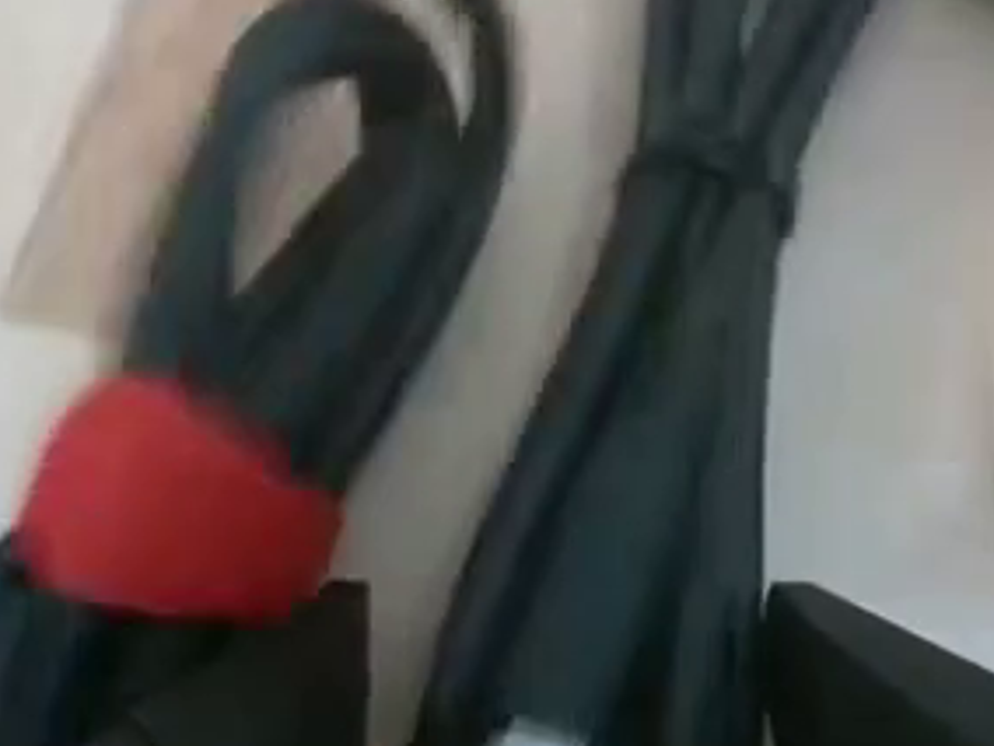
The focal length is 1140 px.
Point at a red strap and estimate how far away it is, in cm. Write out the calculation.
Location: (173, 527)
Endpoints: (44, 461), (326, 567)
Apparent size = sqrt((326 - 44)^2 + (567 - 461)^2) = 301 px
Real size: about 2.5 cm
Depth = focal length * real size / apparent size = 1140 * 2.5 / 301 = 9.5 cm
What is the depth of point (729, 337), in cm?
11.0
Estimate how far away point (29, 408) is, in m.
0.133
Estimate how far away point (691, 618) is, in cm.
10.3
